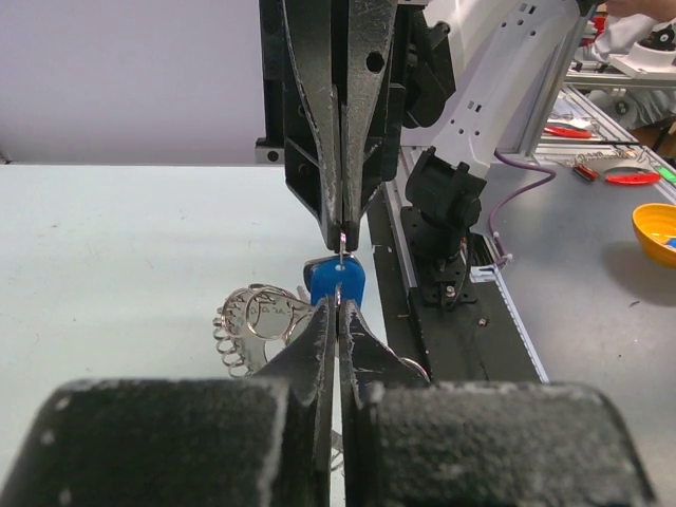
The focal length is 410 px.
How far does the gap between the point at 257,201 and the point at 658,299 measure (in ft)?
1.94

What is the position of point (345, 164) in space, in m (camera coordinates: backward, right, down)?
(-0.162, 0.002, -0.036)

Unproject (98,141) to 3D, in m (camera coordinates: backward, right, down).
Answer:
(-0.769, -0.457, -0.218)

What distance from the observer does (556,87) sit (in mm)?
743

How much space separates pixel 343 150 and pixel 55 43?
73.7cm

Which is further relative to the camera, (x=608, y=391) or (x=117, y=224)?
(x=117, y=224)

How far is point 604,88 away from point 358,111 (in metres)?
1.27

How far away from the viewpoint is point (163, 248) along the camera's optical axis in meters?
0.57

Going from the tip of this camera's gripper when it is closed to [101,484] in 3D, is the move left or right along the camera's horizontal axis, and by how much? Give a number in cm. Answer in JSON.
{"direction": "left", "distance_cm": 1.6}

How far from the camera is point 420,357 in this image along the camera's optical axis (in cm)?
47.5

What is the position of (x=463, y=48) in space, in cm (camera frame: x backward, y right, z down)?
(-33.2, 9.8, -16.9)

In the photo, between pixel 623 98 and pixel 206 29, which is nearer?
pixel 206 29

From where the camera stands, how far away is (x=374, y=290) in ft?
1.77

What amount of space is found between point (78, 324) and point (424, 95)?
0.45 meters

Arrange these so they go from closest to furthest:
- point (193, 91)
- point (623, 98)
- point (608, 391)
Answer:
point (608, 391), point (193, 91), point (623, 98)

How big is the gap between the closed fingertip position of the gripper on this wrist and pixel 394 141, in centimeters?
10.9

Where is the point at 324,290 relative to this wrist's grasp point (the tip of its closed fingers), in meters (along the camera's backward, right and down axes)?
(-0.015, -0.005, -0.004)

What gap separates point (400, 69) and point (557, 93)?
2.263ft

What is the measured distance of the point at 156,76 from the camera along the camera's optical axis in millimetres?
698

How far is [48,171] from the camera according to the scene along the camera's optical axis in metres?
0.70

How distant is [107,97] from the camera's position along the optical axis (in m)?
0.72

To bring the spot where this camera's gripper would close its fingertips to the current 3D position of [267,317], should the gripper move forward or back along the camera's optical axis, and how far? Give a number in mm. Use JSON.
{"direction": "forward", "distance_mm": 25}

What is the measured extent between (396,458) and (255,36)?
75.0 centimetres

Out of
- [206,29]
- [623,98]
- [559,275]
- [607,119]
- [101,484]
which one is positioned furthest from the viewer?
[623,98]

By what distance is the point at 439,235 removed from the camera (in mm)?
540

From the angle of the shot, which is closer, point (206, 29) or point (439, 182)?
point (439, 182)

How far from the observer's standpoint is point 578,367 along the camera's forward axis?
0.46m
